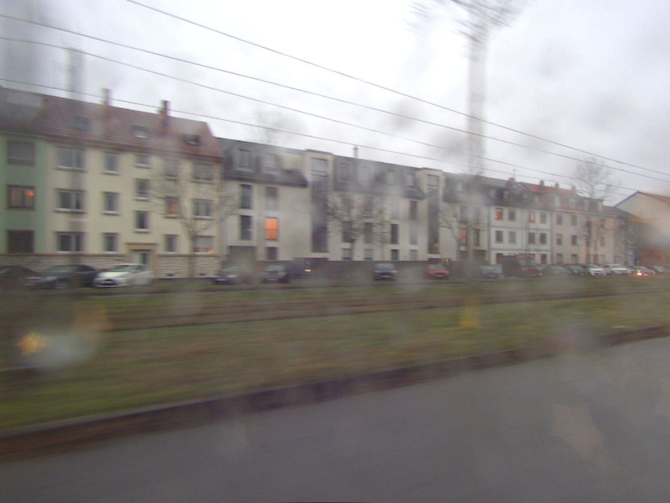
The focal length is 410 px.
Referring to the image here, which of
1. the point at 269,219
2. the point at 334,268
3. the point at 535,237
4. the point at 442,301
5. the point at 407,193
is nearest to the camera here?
the point at 442,301

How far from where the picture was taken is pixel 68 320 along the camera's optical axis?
8.07 meters

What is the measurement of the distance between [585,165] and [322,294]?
26315 mm

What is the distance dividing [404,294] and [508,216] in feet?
165

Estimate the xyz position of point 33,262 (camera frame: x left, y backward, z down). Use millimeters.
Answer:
(22173, -29755, 751)

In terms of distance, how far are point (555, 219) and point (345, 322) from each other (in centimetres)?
6679

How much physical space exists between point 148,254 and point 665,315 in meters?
33.9

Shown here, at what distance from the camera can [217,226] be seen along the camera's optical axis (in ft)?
122

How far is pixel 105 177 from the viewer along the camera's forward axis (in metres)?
32.4

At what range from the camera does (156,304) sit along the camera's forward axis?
37.7 ft

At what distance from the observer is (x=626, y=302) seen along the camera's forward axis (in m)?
12.1

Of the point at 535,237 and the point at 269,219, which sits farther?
the point at 535,237

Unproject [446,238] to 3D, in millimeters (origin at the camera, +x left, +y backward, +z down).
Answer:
(-14167, -52709, -1571)

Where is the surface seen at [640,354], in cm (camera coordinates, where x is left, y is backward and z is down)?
(-468, -641, 151)

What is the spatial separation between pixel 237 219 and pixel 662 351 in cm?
3479

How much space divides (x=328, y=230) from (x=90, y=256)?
21833 millimetres

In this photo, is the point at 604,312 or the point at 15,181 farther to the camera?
the point at 15,181

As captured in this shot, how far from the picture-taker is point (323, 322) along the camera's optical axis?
8.09 meters

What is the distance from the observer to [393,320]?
8.50 m

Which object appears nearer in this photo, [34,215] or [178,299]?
[178,299]

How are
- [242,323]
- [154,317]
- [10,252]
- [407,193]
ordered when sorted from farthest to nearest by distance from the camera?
[407,193] → [10,252] → [154,317] → [242,323]

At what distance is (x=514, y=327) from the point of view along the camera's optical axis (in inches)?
300

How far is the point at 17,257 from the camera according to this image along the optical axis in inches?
1152
